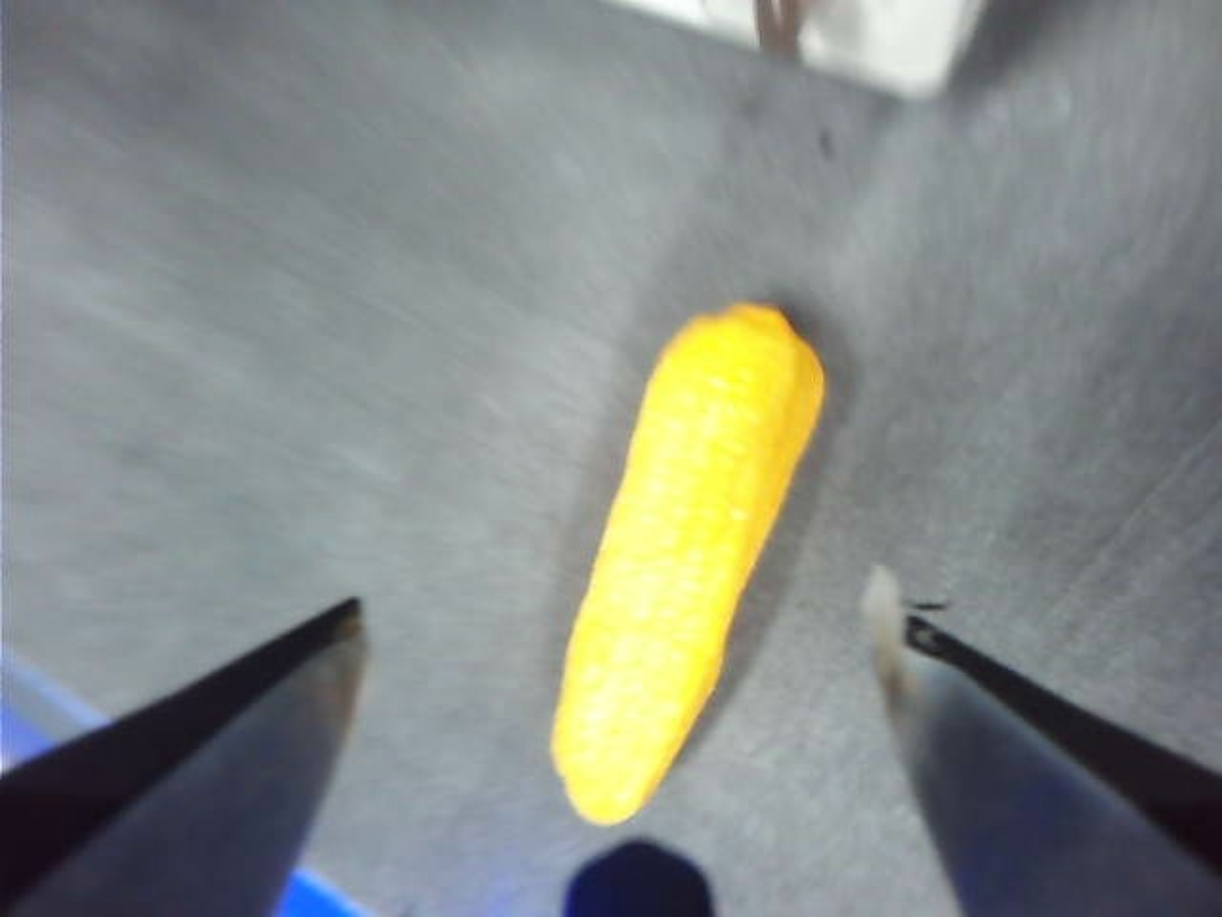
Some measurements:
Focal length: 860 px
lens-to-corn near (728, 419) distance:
8 in
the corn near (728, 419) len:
5 in
